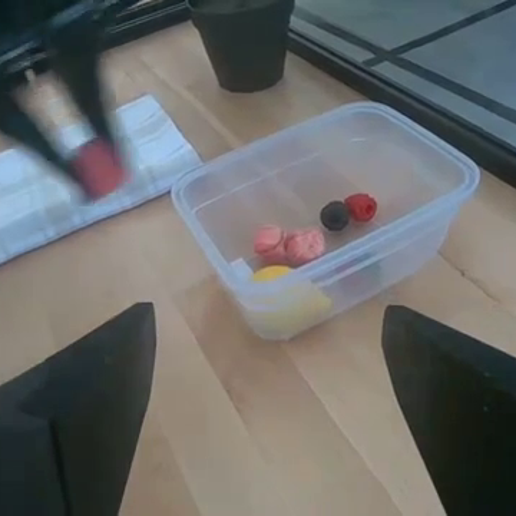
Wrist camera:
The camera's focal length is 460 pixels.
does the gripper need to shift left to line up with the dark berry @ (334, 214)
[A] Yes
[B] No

[B] No

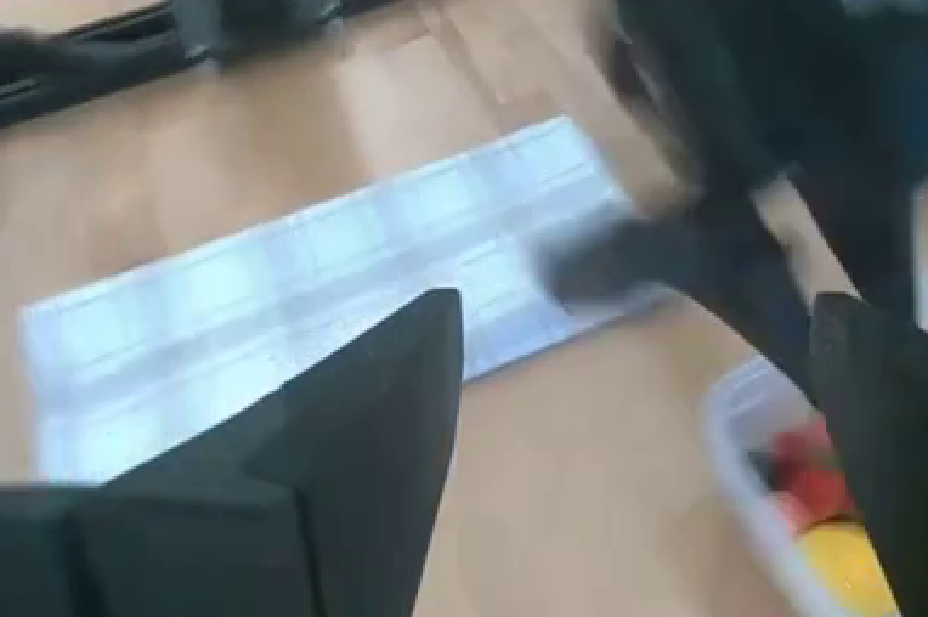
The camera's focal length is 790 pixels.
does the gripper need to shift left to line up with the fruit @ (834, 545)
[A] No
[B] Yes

[A] No

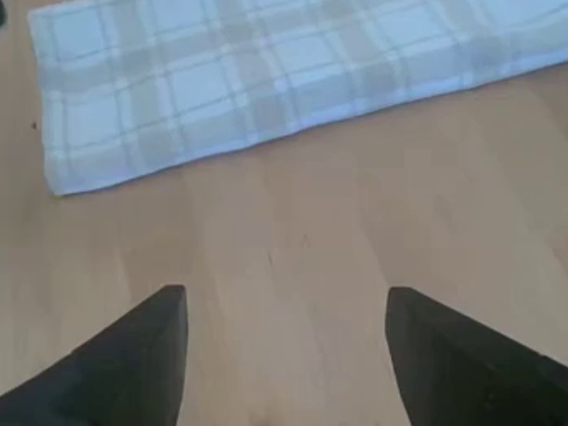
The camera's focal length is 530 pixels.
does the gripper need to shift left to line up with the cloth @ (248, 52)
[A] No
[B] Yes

[B] Yes

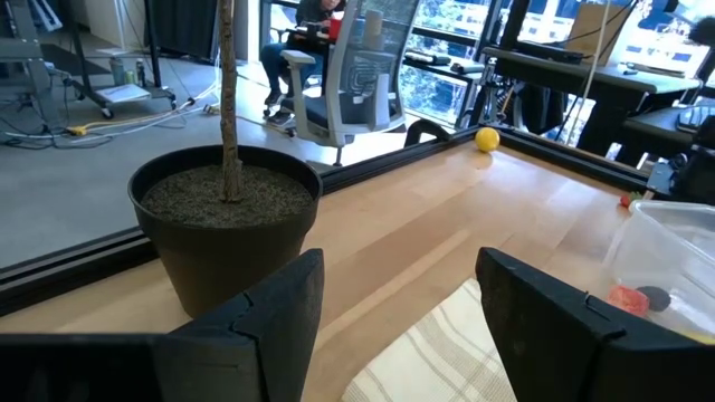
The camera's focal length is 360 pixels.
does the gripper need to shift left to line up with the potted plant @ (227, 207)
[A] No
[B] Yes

[B] Yes

